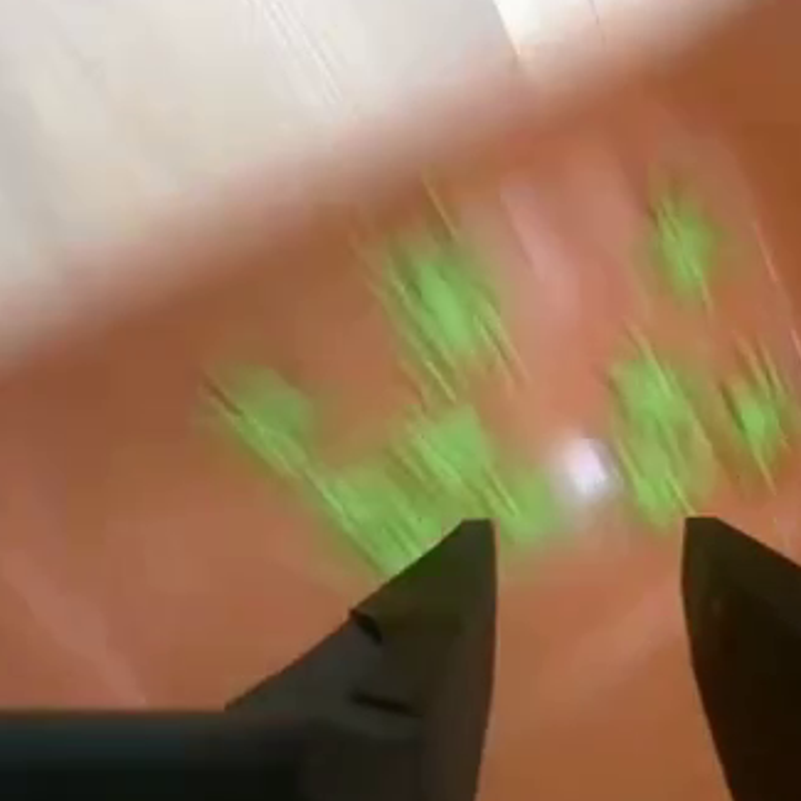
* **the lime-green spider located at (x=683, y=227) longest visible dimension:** 26 millimeters
